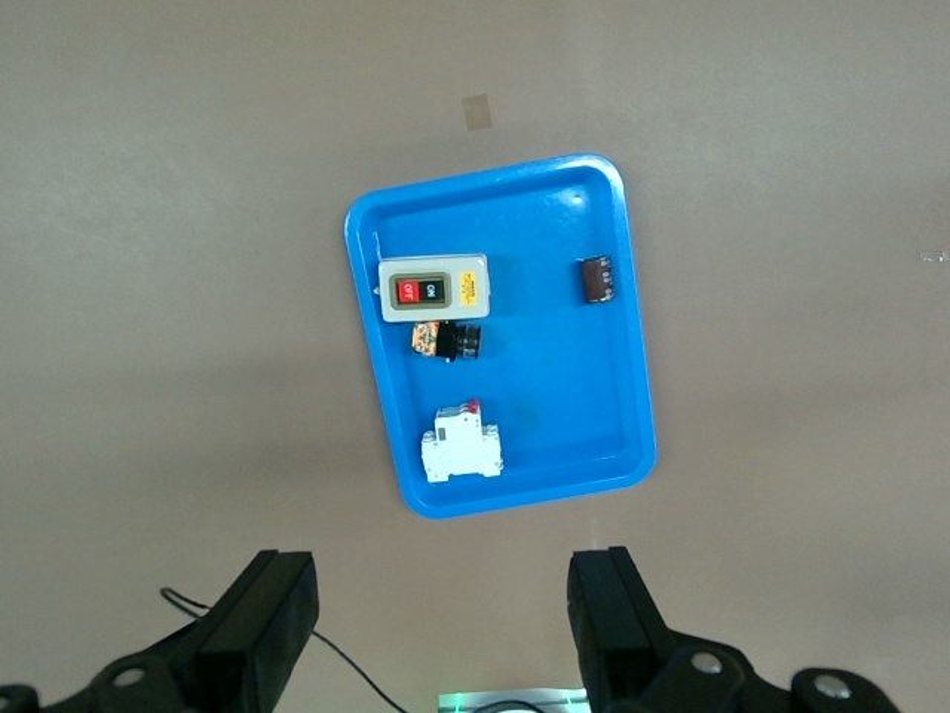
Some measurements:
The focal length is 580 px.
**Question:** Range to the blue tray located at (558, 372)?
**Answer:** Roughly 59.7 cm from the viewpoint.

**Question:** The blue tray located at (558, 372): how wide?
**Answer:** Close to 26.3 cm.

